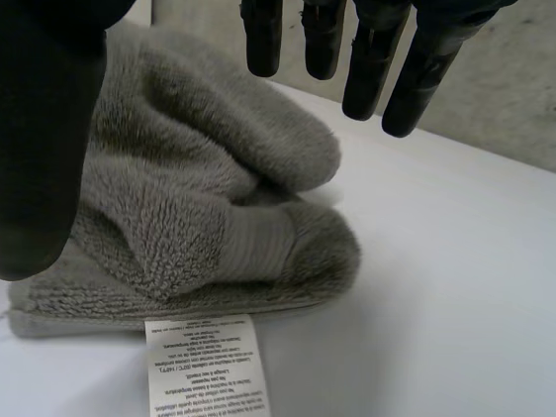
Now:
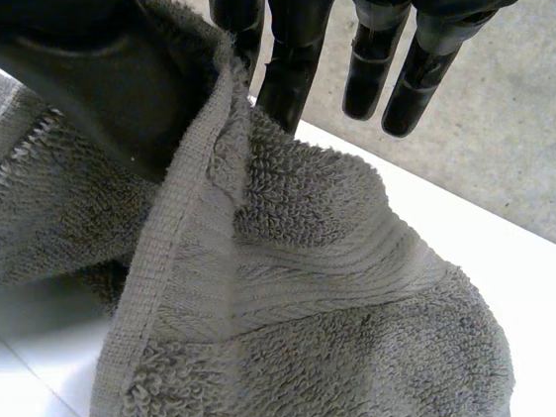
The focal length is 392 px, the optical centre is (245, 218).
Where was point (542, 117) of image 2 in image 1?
out of view
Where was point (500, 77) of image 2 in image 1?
out of view
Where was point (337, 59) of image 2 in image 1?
[475, 68]
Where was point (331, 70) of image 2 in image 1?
[468, 80]
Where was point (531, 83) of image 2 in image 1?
out of view
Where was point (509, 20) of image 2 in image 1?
out of view
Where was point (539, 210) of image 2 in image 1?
out of view
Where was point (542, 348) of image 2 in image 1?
out of view
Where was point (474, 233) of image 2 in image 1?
out of view
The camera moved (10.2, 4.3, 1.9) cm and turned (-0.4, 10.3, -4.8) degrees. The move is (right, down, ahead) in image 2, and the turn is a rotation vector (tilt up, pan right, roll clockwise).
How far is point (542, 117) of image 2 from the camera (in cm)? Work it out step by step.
Same point in image 1: out of view, so can't triangulate
Depth ≈ 47.3 cm
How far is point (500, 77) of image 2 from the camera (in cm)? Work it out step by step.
Same point in image 1: out of view, so can't triangulate
Depth ≈ 48.3 cm
